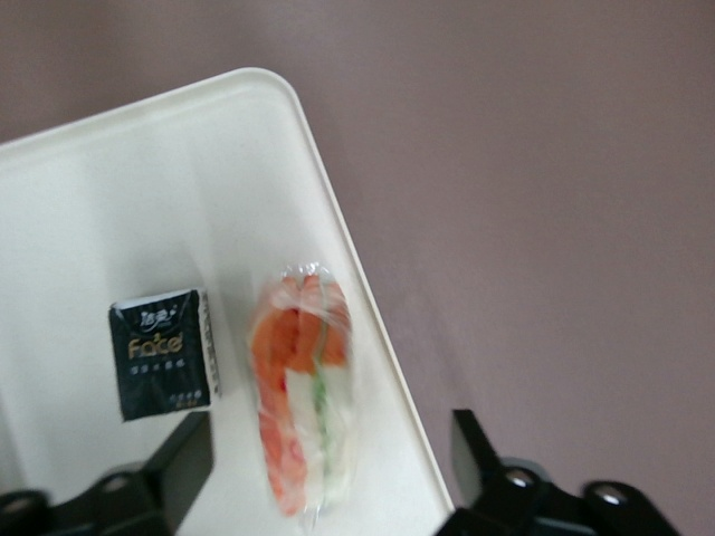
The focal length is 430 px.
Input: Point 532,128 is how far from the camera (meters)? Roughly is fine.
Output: 0.33 m
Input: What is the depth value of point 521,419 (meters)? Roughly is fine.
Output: 0.30 m
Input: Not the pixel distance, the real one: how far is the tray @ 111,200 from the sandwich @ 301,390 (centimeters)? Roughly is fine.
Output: 21 cm
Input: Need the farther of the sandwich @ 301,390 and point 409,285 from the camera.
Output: point 409,285
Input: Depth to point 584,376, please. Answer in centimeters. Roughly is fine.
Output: 31 cm
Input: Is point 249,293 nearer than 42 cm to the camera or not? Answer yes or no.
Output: yes
